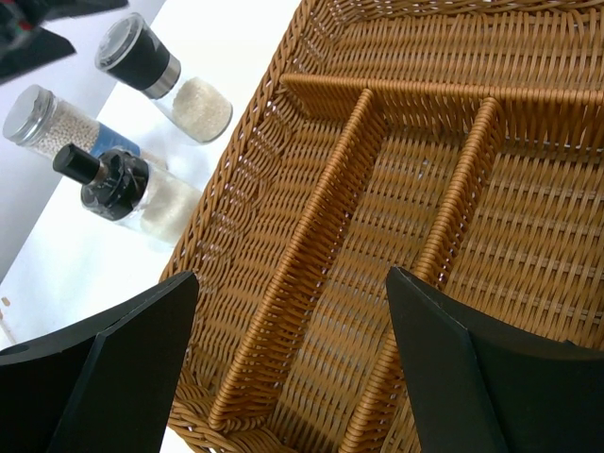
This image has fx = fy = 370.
<question>For this image, determine the depth of the wicker basket seen at 241,245. I need it in mm. Return JSON.</question>
<answer>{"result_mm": 335}</answer>
<question>30 mm — is the surface at 42,391 closer than that to the camera? Return JSON.</question>
<answer>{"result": false}</answer>
<question>Distance of the surface at 572,221 from the lens, in mm? Return JSON.</question>
<answer>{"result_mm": 218}</answer>
<question>Find the distance between the surface at 328,137 and the camera. I need it in mm. Return JSON.</question>
<answer>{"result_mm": 333}</answer>
<question>Give me the range from the camera to the surface at 265,111. I need it in mm. Return JSON.</question>
<answer>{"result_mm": 320}</answer>
<question>Distance from the wicker basket seen at 241,245 to the surface at 42,391, in mm? Return JSON.</question>
<answer>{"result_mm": 273}</answer>
<question>Give me the range from the camera to the surface at 37,111. I need it in mm. Return JSON.</question>
<answer>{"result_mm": 328}</answer>
